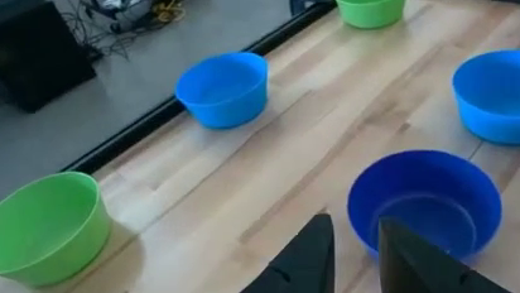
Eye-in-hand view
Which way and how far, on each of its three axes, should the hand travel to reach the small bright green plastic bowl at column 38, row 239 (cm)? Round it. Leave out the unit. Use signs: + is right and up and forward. -30, -16, +27
